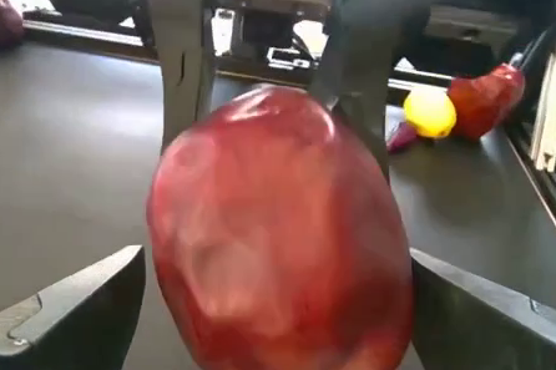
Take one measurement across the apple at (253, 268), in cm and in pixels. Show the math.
Actual size ≈ 5.9 cm
Edge pixels: (168, 308), (396, 203)
Size in pixels = sqrt((396 - 168)^2 + (308 - 203)^2) = 251 px
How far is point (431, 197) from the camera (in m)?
0.41
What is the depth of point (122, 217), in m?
0.35
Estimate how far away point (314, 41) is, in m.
0.57
